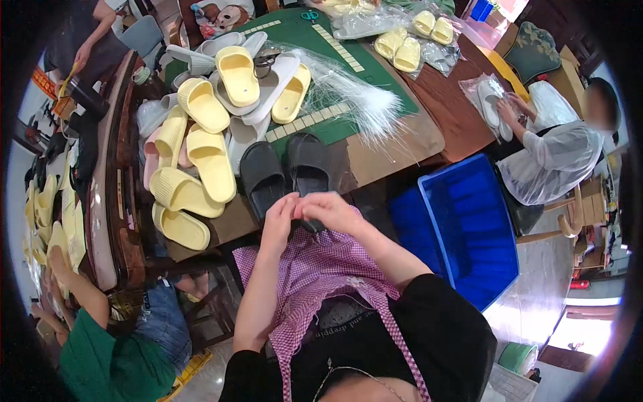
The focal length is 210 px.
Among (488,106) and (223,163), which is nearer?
(223,163)

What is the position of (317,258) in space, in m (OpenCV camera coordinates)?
(-0.012, 0.161, 0.552)

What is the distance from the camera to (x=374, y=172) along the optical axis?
56.7cm

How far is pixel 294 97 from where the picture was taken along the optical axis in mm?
573

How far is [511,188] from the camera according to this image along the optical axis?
23.89 inches

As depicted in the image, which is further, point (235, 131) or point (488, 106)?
point (488, 106)

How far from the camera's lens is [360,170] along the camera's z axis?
565 mm

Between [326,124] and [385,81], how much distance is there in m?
0.31

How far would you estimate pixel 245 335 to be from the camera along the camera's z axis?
0.31m

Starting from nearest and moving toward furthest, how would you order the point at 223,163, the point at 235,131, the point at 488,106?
the point at 223,163 → the point at 235,131 → the point at 488,106

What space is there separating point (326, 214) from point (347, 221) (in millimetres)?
39

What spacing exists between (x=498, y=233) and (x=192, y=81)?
1.39 m

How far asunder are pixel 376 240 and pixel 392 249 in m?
0.04

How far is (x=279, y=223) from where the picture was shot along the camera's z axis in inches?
15.40

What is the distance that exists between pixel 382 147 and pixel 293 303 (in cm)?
48.4

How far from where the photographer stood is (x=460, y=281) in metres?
0.91

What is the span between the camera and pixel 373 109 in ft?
1.91

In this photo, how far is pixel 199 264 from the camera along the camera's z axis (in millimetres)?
966

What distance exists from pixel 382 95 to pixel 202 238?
70.0cm

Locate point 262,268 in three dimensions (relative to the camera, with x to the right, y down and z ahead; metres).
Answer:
(-0.112, 0.130, 0.366)

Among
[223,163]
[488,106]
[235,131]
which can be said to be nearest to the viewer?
[223,163]

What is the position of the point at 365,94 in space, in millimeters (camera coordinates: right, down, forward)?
(142, -341, 587)
